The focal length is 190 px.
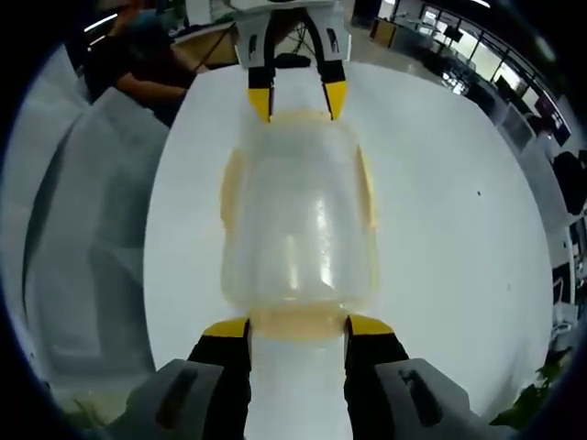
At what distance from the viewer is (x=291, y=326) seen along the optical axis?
0.113 metres

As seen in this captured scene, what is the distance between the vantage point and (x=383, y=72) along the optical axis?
41.4 centimetres

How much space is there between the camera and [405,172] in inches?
10.19

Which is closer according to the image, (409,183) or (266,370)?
(266,370)

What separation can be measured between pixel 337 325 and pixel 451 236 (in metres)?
0.242

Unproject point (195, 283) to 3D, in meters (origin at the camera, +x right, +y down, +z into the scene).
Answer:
(-0.115, 0.065, 0.191)

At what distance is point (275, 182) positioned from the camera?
19.6 centimetres

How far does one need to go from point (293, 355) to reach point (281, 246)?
0.117 metres

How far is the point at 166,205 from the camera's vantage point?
0.225m

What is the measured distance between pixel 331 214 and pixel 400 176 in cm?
15.6

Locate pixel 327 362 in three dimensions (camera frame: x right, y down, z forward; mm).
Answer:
(33, 145, 166)

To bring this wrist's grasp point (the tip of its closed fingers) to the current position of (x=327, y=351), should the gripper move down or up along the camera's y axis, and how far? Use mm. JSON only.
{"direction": "down", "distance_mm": 77}

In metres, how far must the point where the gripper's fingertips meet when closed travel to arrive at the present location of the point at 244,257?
0.078

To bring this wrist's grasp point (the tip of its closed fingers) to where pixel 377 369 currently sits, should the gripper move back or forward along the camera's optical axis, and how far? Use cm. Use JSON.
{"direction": "back", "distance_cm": 7.4}

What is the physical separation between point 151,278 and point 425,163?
1.478 ft

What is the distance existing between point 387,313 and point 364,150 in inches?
9.00

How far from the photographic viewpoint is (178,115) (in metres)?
0.301

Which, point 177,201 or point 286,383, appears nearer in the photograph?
point 286,383

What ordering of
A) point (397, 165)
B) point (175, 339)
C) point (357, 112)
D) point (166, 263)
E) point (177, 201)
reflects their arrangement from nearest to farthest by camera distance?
point (175, 339)
point (166, 263)
point (177, 201)
point (397, 165)
point (357, 112)

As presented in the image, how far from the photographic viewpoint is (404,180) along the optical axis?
0.831 ft

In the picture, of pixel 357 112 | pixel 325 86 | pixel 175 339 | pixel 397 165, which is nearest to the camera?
pixel 325 86

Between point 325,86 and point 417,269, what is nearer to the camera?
point 325,86

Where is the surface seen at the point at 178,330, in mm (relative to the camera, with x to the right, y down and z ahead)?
(-138, 121, 169)

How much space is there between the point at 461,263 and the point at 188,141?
1.574 feet

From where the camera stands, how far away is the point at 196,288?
18.9cm

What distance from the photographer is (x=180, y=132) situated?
279 millimetres

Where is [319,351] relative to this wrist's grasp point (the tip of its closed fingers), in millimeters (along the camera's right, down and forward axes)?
(12, 76, 43)
